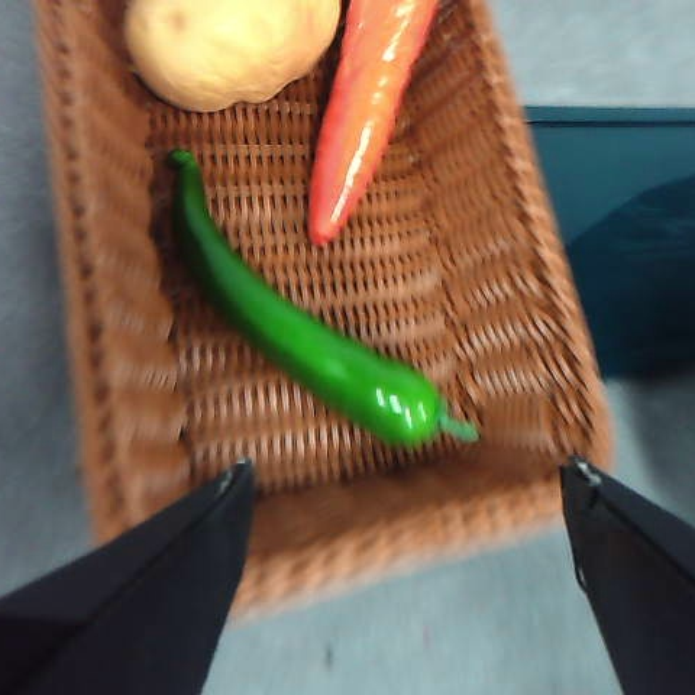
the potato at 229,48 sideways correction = left: 2.9 in
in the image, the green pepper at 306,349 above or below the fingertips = above
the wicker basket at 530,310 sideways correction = right: 2.1 in
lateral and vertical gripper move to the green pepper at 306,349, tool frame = left: 1.6 in, down: 0.8 in
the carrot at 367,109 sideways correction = left: 0.8 in
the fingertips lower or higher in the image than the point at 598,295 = lower
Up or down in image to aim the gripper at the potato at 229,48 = up
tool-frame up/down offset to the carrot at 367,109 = up: 2.7 in
